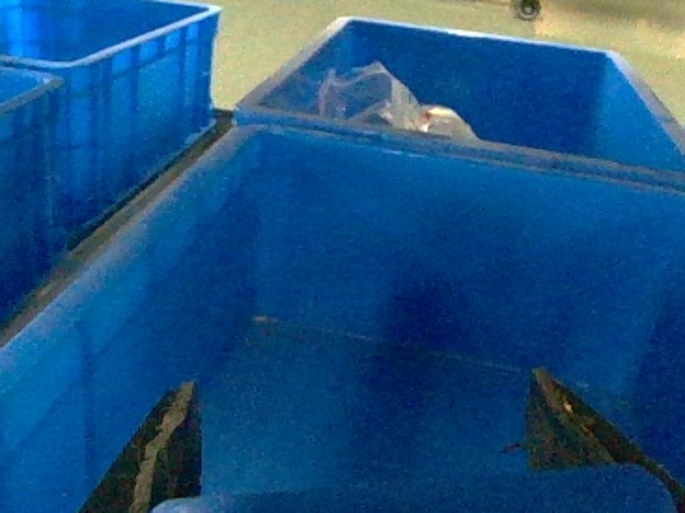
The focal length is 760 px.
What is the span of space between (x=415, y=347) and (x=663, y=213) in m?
0.20

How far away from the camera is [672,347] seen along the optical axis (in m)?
0.48

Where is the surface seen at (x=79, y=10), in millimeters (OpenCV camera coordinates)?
(-361, -339, 1005)

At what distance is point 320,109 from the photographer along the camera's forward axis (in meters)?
0.76

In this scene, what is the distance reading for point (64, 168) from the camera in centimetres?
65.2

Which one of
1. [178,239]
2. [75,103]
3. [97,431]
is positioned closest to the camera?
[97,431]

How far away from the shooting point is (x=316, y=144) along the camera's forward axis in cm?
52.8

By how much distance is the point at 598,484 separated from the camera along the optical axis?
2.78 inches

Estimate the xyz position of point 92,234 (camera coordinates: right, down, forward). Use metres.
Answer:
(-0.242, -0.022, 0.714)

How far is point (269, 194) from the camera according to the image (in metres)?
0.55

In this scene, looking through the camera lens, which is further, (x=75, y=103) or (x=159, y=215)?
(x=75, y=103)

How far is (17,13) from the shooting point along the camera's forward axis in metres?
1.01

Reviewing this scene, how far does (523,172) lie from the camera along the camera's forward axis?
1.684ft

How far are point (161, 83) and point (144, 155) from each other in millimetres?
87

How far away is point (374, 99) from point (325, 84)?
0.197 ft

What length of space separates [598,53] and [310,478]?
26.27 inches

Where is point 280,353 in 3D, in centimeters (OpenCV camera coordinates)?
(-4.6, 7.2, 55.8)

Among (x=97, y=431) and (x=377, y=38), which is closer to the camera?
(x=97, y=431)

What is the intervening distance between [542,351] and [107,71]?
461 mm

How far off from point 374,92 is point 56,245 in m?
0.35

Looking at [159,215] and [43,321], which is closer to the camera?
[43,321]

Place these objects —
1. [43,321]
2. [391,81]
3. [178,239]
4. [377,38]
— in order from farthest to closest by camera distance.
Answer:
[377,38], [391,81], [178,239], [43,321]

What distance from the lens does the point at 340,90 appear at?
78.7 centimetres
